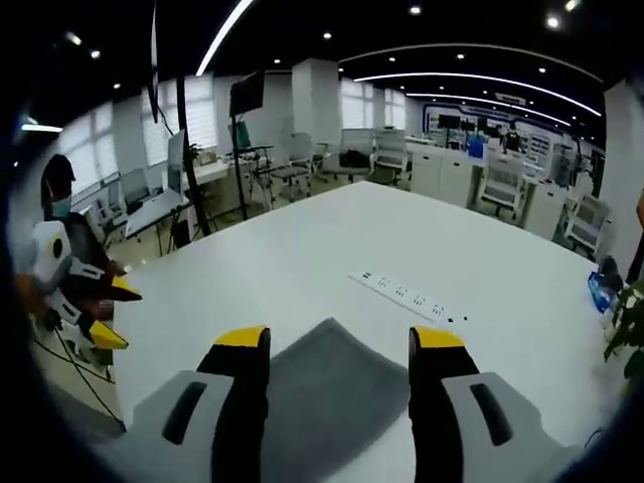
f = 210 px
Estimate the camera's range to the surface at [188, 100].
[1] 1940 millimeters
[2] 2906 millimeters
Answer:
[2]
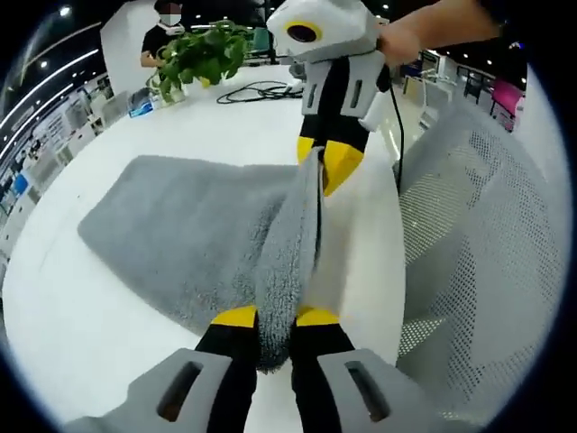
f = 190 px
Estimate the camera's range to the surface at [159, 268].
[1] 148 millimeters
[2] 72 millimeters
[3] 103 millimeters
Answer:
[1]
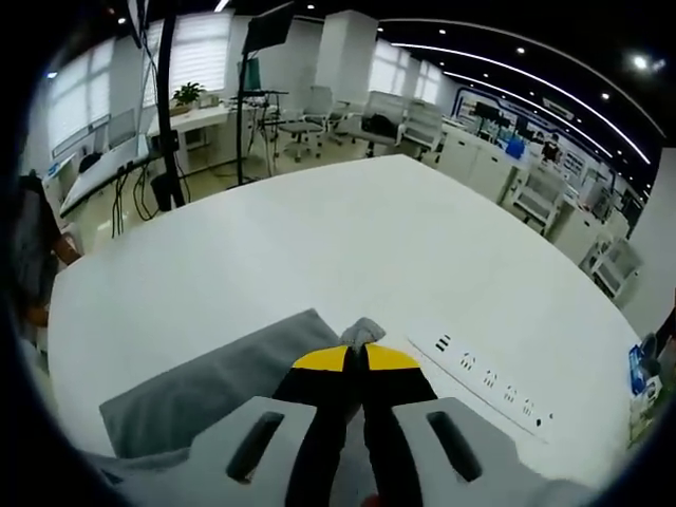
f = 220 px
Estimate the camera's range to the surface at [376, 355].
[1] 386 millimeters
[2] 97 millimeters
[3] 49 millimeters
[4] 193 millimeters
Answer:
[2]
